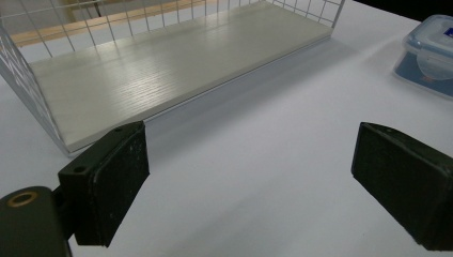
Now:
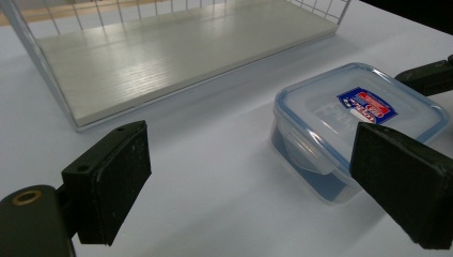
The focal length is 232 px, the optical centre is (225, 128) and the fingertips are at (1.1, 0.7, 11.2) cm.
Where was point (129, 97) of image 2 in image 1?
[122, 119]
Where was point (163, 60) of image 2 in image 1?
[157, 77]
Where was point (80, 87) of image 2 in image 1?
[71, 111]
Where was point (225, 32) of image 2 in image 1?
[220, 43]
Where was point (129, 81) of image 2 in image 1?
[121, 102]
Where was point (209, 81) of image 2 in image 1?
[206, 95]
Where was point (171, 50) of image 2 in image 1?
[164, 66]
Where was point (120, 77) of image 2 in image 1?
[112, 98]
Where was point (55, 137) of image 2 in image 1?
[46, 164]
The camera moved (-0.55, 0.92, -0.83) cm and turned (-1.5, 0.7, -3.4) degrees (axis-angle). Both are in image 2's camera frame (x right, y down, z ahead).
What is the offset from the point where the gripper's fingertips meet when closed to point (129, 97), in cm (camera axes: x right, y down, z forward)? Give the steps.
In image 1: (122, 119)
Lens distortion: small
Without the rotation = (122, 119) rotated by (1.5, -0.7, 3.4) degrees = (119, 107)
Parallax in x = 119 - 129 = -10 px
Pixels from centre = 119 - 225 = -106 px
Depth = (focal length * move right - pixels from centre * move ahead) / parallax = (232 * (-0.55) - (-106) * (-0.83)) / (-10) = (-127.6 - 87.98) / (-10) = -215.58 / (-10) = 21.6 cm
Right of the camera = (x - centre x) * depth / focal length = (129 - 225) * 21.6 / 232 = -8.9 cm
Down from the camera = (y - centre y) * depth / focal length = (97 - 128) * 21.6 / 232 = -2.9 cm
Offset = (right, down, depth) - fingertips = (-8.9, -2.9, 21.6) - (1.1, 0.7, 11.2) = (-10.0, -3.6, 10.4) cm
Is that point where the fingertips would close? no
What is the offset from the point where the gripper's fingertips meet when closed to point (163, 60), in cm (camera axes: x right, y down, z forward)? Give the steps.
In image 1: (157, 77)
Lens distortion: small
Without the rotation = (157, 77) rotated by (1.5, -0.7, 3.4) degrees = (157, 66)
Parallax in x = 157 - 163 = -6 px, too small to triangulate
Depth: about 27.1 cm
Right of the camera = (x - centre x) * depth / focal length = (163 - 225) * 27.1 / 232 = -7.2 cm
Down from the camera = (y - centre y) * depth / focal length = (60 - 128) * 27.1 / 232 = -7.9 cm
Offset = (right, down, depth) - fingertips = (-7.2, -7.9, 27.1) - (1.1, 0.7, 11.2) = (-8.3, -8.6, 15.9) cm
Is that point where the fingertips would close? no
